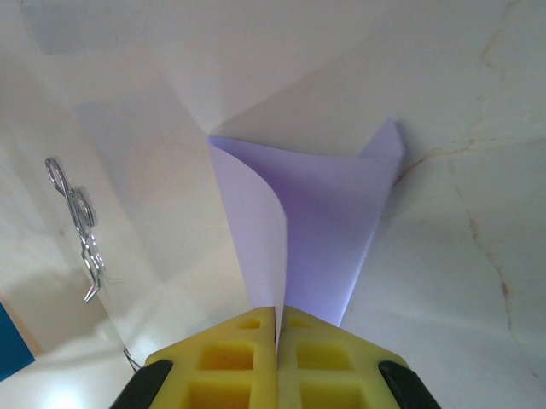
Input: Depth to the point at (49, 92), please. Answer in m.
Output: It's about 0.286 m away.
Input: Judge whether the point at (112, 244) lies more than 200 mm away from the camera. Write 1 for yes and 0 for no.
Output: 1
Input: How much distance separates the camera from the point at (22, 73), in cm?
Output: 32.5 cm, roughly.
